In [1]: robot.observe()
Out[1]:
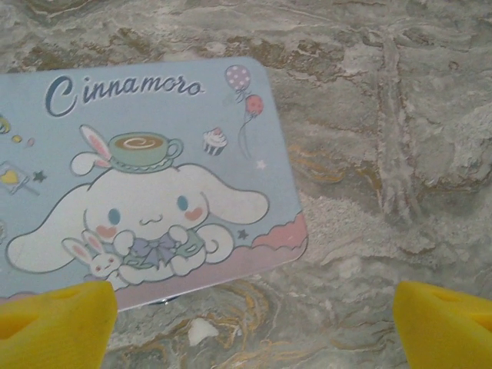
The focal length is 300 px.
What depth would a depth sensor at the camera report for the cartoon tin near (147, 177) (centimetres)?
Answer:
16.2 centimetres.
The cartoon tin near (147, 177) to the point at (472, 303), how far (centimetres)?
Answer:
14.3 centimetres.
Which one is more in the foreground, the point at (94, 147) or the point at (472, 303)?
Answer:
The point at (472, 303).
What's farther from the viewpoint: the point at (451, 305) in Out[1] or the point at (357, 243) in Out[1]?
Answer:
The point at (357, 243) in Out[1].
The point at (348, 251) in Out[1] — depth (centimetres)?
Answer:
26.4 centimetres.
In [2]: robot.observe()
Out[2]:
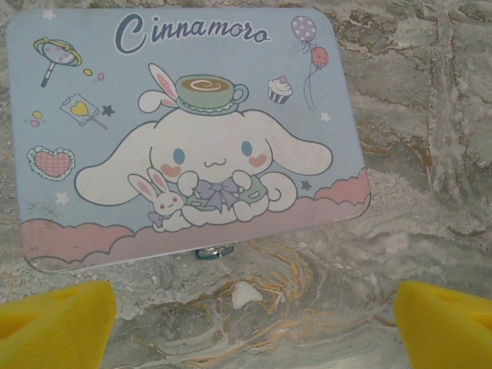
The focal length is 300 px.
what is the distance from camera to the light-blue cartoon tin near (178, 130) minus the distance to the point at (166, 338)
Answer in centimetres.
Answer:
-5.0 centimetres.
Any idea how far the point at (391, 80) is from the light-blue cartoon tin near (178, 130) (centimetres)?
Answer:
22.3 centimetres.
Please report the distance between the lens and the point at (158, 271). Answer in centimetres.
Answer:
20.9 centimetres.
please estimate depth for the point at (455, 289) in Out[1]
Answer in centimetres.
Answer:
28.4 centimetres.
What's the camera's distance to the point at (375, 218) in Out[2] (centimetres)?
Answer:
25.1 centimetres.
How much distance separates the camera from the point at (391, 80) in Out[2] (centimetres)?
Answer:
27.9 centimetres.
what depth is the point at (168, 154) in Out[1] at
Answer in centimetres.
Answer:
16.6 centimetres.
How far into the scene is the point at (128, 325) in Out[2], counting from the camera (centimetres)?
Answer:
19.9 centimetres.
